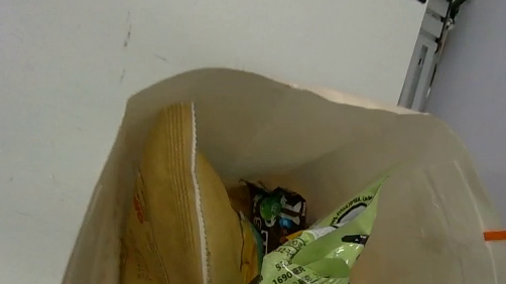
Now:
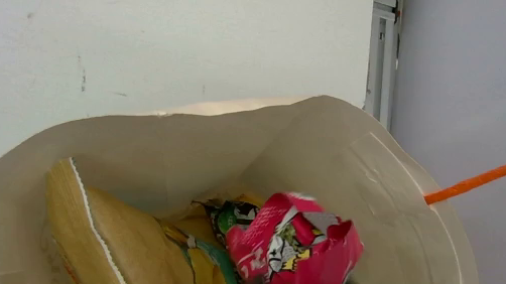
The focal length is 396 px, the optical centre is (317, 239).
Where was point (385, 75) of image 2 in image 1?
[417, 98]
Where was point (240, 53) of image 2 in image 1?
[287, 46]
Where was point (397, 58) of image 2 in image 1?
[430, 87]
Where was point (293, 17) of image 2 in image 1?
[344, 24]
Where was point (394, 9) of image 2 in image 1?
[438, 40]
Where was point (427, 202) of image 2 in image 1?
moved
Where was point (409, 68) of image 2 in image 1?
[441, 98]
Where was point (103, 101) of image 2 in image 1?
[144, 60]
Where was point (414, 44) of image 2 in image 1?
[450, 76]
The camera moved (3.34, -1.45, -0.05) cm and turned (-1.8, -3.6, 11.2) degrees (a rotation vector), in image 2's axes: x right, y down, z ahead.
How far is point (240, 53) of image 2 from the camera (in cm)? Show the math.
Same point in image 1: (287, 46)
Lens distortion: small
Without the rotation = (287, 46) rotated by (1.8, 3.6, -11.2) degrees = (273, 39)
Disparity in x = 273 - 240 = 33 px
Pixels from centre = 273 - 317 = -44 px
Depth = (focal length * move right - pixels from centre * move ahead) / disparity = (396 * 3.34 - (-44) * (-0.05)) / 33 = (1322.64 - 2.2) / 33 = 1320.44 / 33 = 40.0 cm
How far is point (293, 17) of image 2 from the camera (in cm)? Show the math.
Same point in image 1: (344, 24)
Lens distortion: small
Without the rotation = (344, 24) rotated by (1.8, 3.6, -11.2) degrees = (325, 3)
Disparity in x = 325 - 293 = 32 px
Pixels from centre = 325 - 317 = 8 px
Depth = (focal length * move right - pixels from centre * move ahead) / disparity = (396 * 3.34 - 8 * (-0.05)) / 32 = (1322.64 - (-0.4)) / 32 = 1323.04 / 32 = 41.3 cm
